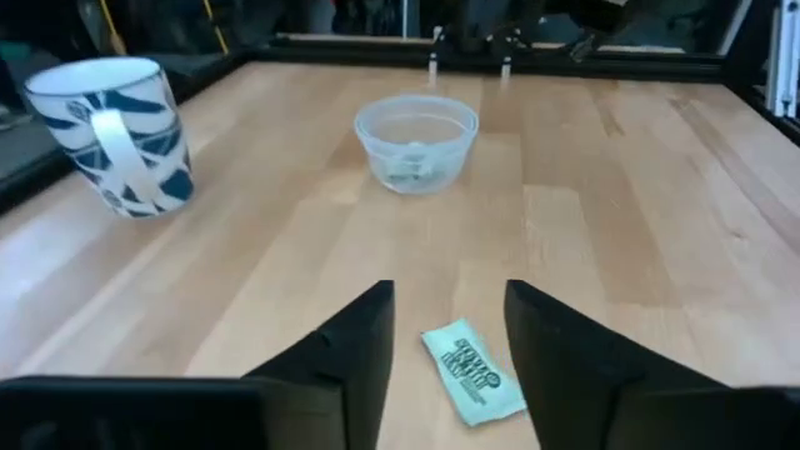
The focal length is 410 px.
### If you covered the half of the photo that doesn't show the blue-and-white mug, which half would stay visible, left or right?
left

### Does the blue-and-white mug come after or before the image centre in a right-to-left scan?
after

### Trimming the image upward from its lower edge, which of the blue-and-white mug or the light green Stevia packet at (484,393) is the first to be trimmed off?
the light green Stevia packet

